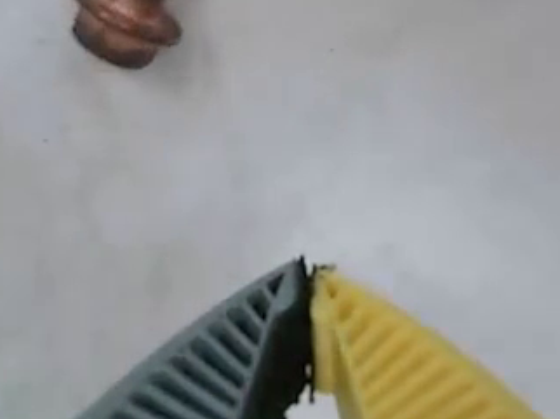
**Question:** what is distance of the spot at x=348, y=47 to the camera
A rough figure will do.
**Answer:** Approximately 161 millimetres.

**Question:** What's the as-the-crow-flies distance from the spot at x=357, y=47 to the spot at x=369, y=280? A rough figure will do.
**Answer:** Approximately 56 millimetres.

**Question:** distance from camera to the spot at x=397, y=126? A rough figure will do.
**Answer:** Approximately 167 millimetres.

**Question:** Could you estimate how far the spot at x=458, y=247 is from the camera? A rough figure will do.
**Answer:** Approximately 178 millimetres.

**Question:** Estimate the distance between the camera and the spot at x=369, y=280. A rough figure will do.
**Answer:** Approximately 185 millimetres.

